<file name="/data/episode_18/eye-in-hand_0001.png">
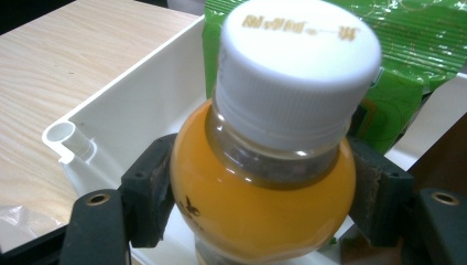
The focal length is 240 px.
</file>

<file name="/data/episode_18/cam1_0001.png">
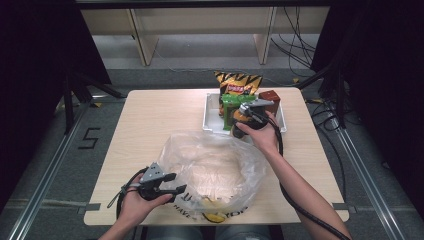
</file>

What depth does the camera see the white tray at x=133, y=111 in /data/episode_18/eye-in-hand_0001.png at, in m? 0.195 m
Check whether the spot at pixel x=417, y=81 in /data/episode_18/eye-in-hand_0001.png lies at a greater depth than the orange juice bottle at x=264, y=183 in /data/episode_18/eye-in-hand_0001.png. Yes
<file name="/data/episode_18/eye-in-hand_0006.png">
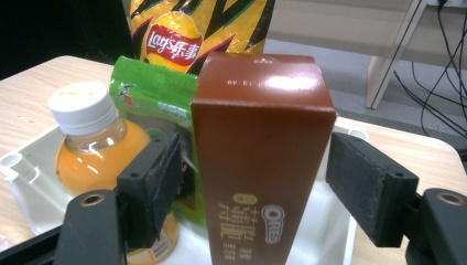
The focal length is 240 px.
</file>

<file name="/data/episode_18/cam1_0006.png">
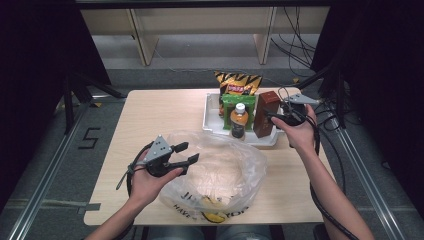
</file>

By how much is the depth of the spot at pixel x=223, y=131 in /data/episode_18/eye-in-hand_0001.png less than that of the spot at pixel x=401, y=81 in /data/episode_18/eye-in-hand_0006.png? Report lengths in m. 1.636 m
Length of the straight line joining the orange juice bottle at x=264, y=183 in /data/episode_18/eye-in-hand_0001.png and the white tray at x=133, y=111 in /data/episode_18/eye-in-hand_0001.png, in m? 0.164 m
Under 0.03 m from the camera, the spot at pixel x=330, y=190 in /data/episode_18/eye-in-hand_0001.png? No
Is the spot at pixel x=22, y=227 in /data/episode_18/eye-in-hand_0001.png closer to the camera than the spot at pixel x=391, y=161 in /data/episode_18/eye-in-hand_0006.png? No
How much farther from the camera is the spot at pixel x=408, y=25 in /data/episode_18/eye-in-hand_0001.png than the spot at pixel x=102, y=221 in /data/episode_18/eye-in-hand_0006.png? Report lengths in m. 0.028 m
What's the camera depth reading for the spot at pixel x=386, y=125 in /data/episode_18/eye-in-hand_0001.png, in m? 0.099 m
